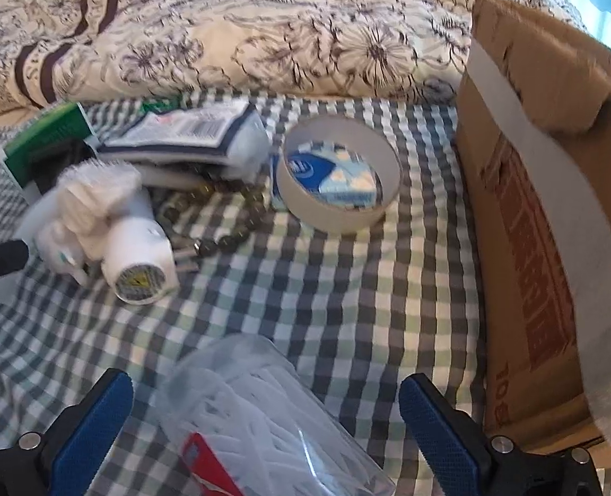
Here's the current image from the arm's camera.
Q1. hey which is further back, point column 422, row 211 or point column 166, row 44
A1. point column 166, row 44

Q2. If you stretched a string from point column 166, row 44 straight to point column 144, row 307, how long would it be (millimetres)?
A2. 336

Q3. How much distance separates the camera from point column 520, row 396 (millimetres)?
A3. 110

